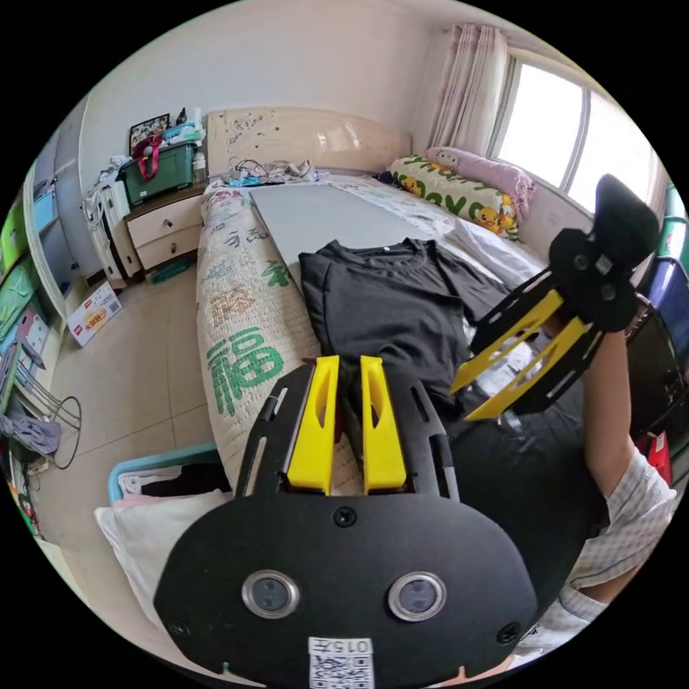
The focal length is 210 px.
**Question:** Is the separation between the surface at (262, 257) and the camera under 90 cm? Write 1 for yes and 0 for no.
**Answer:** 1

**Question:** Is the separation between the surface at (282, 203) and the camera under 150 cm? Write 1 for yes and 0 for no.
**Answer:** 1

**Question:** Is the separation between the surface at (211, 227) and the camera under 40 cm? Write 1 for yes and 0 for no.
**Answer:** 0

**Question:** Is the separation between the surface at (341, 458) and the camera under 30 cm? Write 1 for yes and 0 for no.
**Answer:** 1

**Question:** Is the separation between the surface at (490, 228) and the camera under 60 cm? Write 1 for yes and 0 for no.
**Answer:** 0

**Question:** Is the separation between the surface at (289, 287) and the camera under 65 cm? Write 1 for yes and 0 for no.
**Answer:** 1

